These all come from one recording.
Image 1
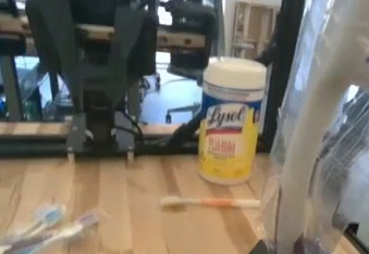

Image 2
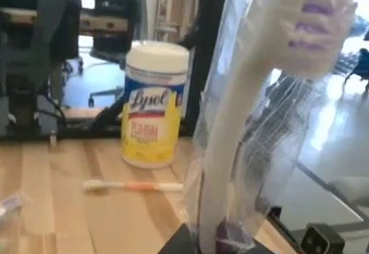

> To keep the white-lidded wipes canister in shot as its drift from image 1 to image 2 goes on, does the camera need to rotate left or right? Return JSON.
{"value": "left"}
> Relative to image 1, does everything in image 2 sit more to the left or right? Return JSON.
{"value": "left"}
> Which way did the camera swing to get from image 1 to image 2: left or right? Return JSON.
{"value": "right"}
